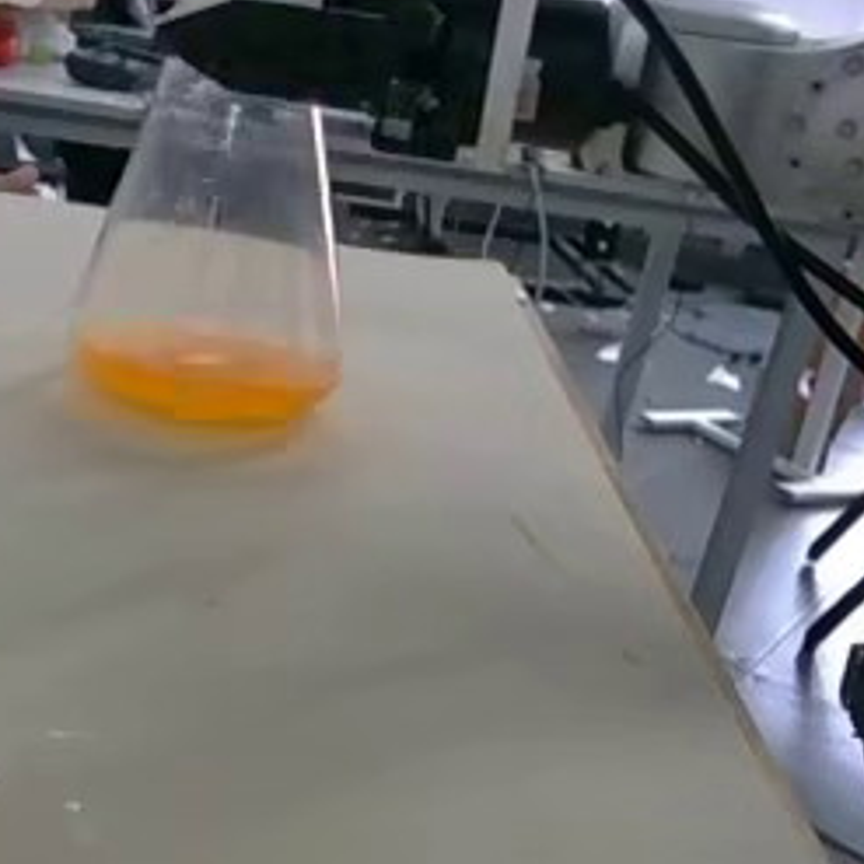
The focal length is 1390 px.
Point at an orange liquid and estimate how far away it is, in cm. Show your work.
Pixel: (190, 376)
Edges: (79, 356), (324, 397)
Size in the image = √((324 − 79)² + (397 − 356)²) = 248 px
Real size ≈ 8.4 cm
Depth = focal length × real size / size in the image = 1390 × 8.4 / 248 = 47.1 cm
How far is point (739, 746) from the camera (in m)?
0.34
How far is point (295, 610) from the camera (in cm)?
36.3
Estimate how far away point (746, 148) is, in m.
0.39
